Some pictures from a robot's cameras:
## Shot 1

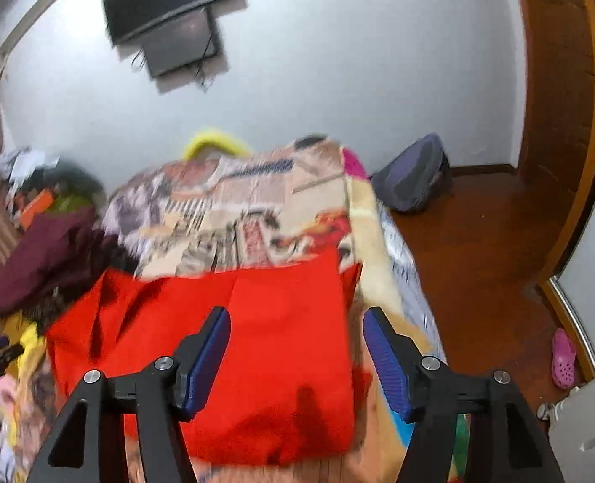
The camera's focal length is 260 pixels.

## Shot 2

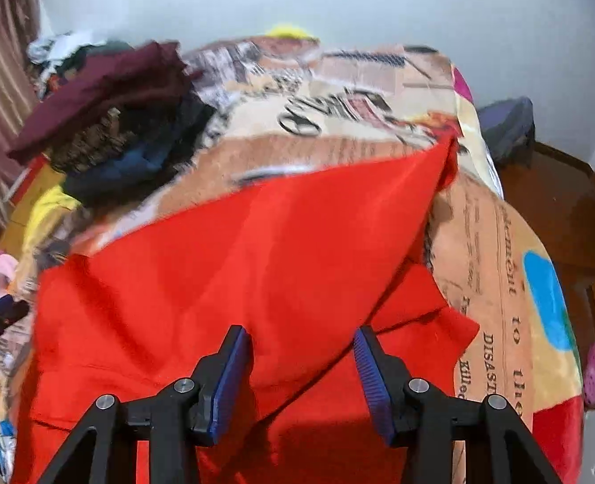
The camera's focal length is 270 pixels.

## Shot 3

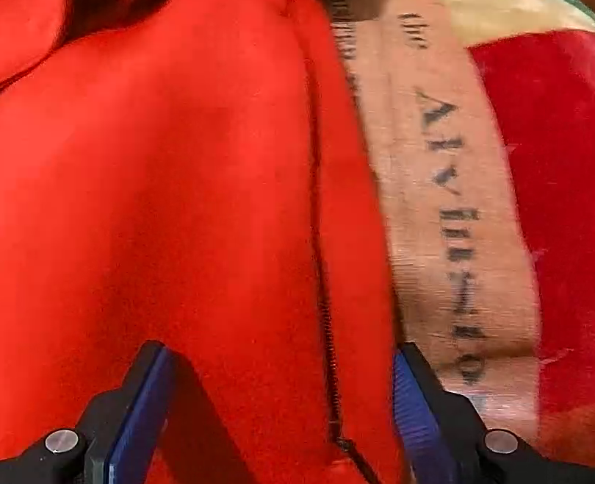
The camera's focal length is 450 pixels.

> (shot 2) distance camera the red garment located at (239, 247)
Around 16.3 cm.
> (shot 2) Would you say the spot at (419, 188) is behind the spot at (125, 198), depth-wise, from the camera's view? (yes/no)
no
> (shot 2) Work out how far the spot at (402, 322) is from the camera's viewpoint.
12.8 cm from the camera.
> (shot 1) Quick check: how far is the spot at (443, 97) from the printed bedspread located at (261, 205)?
About 132.3 cm apart.
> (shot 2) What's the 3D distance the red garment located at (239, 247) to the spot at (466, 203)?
It comes to 19.6 cm.
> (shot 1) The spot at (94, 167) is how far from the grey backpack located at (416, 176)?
I get 192.3 cm.
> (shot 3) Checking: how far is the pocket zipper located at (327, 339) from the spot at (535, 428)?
They're about 5.5 cm apart.
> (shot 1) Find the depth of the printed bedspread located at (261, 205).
It's about 59.7 cm away.
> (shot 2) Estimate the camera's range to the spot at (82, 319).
14.3 cm, roughly.
